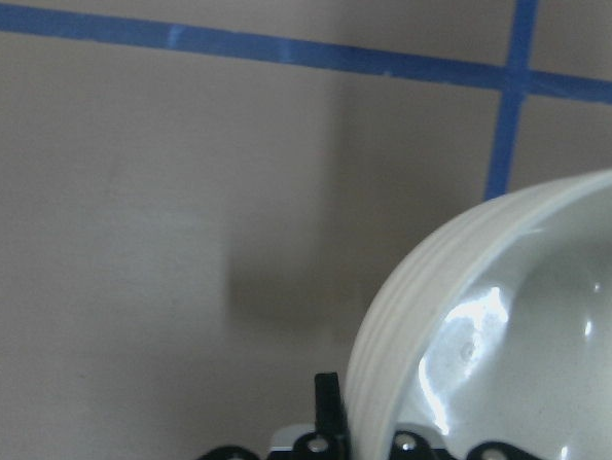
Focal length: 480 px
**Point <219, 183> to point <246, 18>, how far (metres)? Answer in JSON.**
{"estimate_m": 0.070}

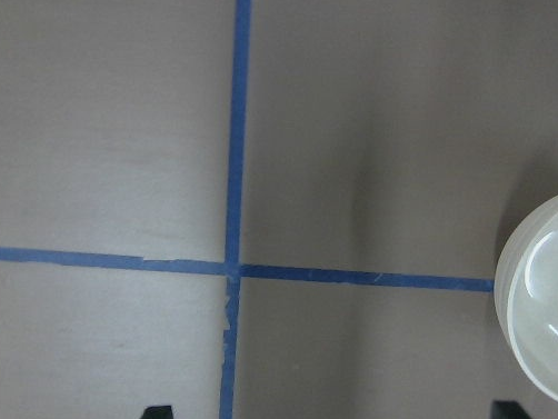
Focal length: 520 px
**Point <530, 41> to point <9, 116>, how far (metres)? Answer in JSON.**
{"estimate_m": 0.368}

